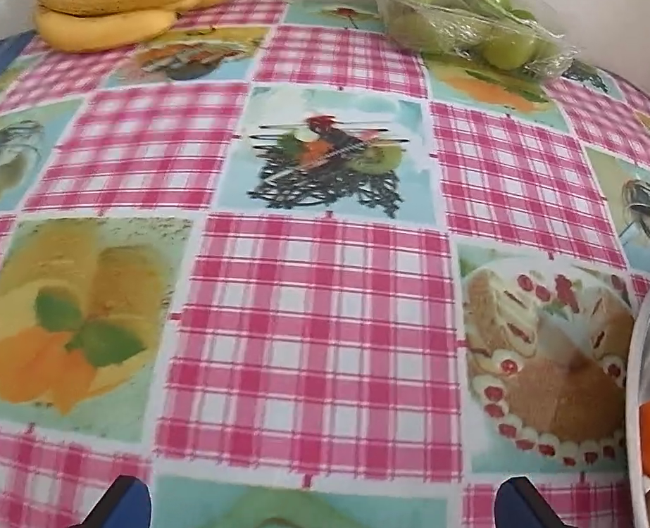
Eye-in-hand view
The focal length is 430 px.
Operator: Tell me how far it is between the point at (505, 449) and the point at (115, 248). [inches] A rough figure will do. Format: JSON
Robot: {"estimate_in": 8}
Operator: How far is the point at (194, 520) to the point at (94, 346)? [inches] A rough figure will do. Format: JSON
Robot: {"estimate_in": 4}
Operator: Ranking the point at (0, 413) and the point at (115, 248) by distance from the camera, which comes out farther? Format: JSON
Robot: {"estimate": "point at (115, 248)"}
